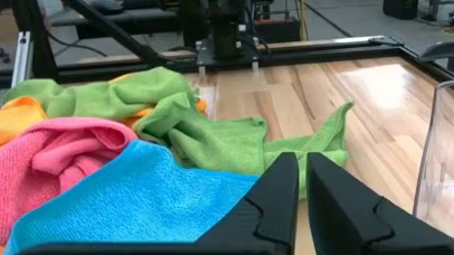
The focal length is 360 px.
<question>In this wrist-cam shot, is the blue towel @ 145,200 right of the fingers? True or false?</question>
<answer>false</answer>
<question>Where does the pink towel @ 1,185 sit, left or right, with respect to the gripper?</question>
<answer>left</answer>
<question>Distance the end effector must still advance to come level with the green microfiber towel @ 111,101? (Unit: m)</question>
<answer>approximately 0.353m</answer>
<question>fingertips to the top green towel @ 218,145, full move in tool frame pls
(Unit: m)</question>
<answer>left 0.064m, down 0.115m and forward 0.239m</answer>
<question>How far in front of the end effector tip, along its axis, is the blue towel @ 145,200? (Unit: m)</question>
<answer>approximately 0.168m</answer>
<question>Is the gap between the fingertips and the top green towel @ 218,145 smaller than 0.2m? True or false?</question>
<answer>false</answer>
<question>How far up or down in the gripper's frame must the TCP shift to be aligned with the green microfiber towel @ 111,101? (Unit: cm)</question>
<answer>down 10.8cm</answer>
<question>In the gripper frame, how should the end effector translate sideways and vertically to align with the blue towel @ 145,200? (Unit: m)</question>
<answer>left 0.118m and down 0.132m</answer>
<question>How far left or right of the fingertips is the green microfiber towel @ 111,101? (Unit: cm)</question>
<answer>left 22.1cm</answer>
